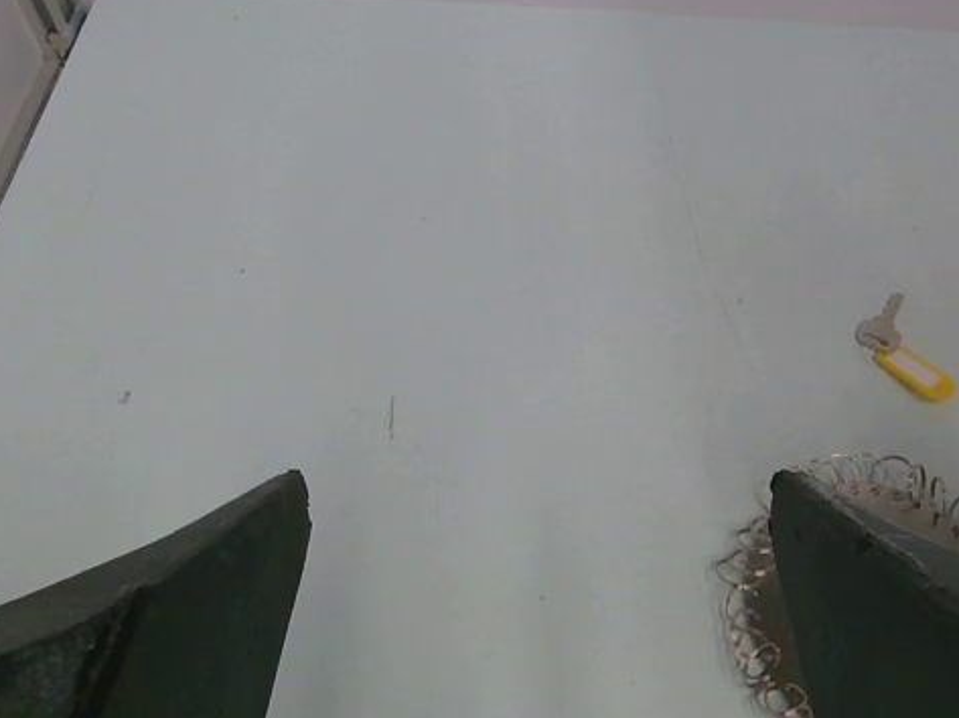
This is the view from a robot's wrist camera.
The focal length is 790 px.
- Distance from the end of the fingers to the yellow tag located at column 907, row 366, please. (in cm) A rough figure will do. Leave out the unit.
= 38
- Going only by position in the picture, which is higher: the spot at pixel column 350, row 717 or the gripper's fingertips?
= the gripper's fingertips
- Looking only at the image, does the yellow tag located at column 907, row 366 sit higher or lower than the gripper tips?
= higher
